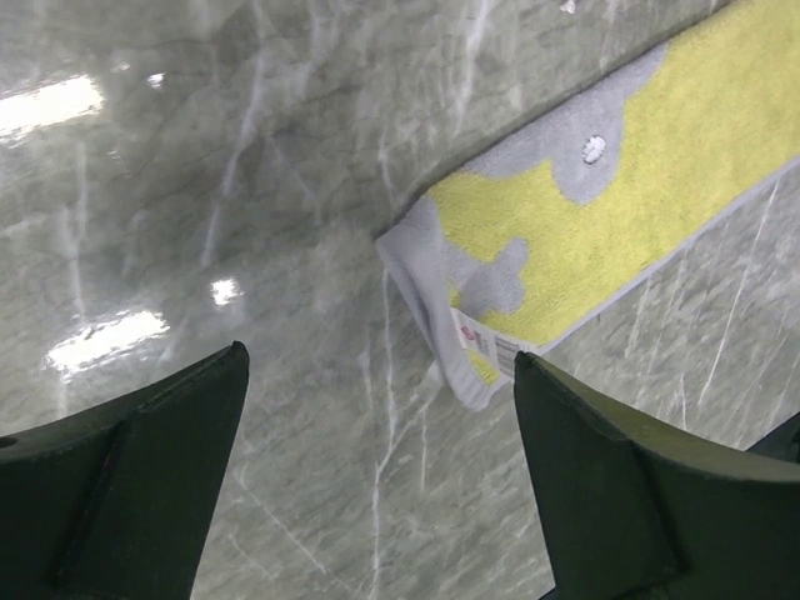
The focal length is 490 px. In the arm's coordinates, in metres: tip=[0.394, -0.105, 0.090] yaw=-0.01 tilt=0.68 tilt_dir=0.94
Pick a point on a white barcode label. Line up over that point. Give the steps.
White barcode label: at (493, 344)
Spot straight below the gripper: (310, 288)
Offset right in the image ≈ 0.076 m
Offset up in the image ≈ -0.028 m
Image right, in the arm's axes = (cos(yaw), sin(yaw)) = (cos(-0.01), sin(-0.01)) = (1.000, -0.010)
Image up, in the arm's axes = (-sin(yaw), cos(yaw)) = (0.010, 1.000)
Move = offset right · image right + offset up · image up = 0.076 · (1.000, -0.010) + (-0.028) · (0.010, 1.000) = (0.076, -0.029) m
New position = tip + move = (0.394, -0.105) + (0.076, -0.029) = (0.470, -0.134) m
Distance to move = √(0.076² + (-0.029)²) = 0.081 m
Lined up before moving (within 0.02 m)? 0.081 ≥ 0.02, so no
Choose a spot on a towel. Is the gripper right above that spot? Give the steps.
Towel: at (551, 224)
Spot straight below the gripper: (310, 288)
Offset right in the image ≈ 0.126 m
Offset up in the image ≈ 0.020 m
Image right, in the arm's axes = (cos(yaw), sin(yaw)) = (cos(-0.01), sin(-0.01)) = (1.000, -0.010)
Image up, in the arm's axes = (-sin(yaw), cos(yaw)) = (0.010, 1.000)
Move = offset right · image right + offset up · image up = 0.126 · (1.000, -0.010) + 0.020 · (0.010, 1.000) = (0.126, 0.019) m
New position = tip + move = (0.394, -0.105) + (0.126, 0.019) = (0.520, -0.086) m
Distance to move = √(0.126² + 0.019²) = 0.127 m
Lined up (within 0.02 m)? 0.127 ≥ 0.02, so no
